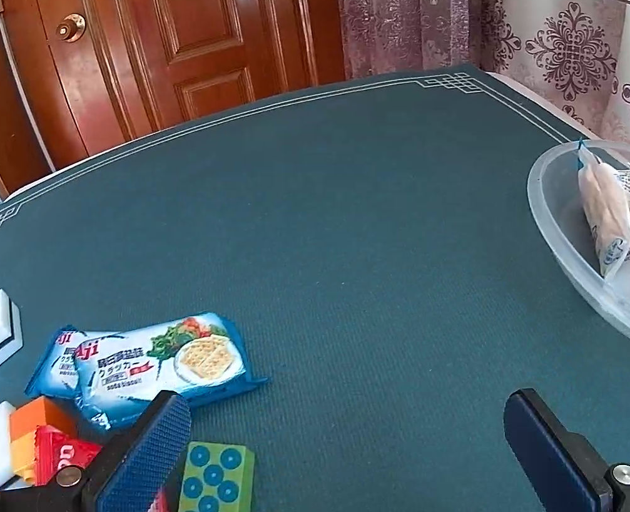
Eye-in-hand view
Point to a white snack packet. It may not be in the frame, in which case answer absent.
(629, 242)
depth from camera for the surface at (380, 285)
22.8 centimetres.
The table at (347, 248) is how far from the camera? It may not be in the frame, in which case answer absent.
25.4 centimetres.
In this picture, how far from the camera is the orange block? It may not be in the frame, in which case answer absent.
15.3 centimetres.
